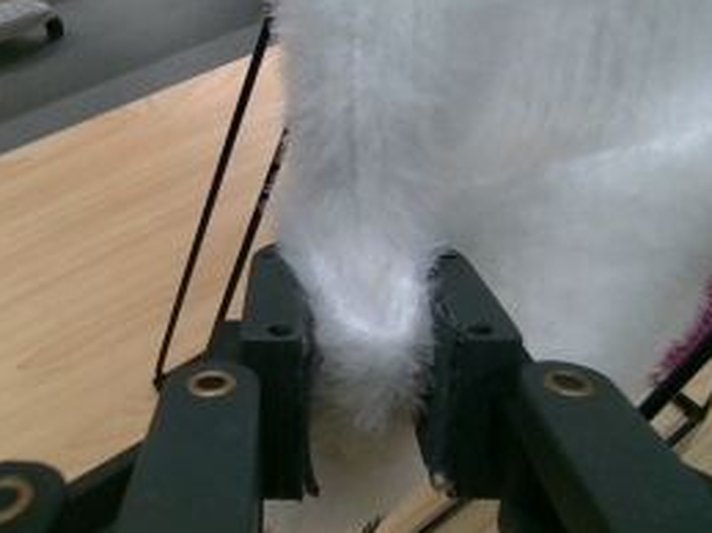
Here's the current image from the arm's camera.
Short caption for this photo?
Gripper holding fluffy white fabric

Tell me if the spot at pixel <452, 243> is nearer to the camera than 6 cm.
no

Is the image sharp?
No, it looks somewhat soft and low in resolution.

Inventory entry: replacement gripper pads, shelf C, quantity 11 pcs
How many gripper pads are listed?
The entry lists 11 pcs.

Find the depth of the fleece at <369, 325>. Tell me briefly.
8.7 cm.

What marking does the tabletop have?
It has a light wood-grain pattern.

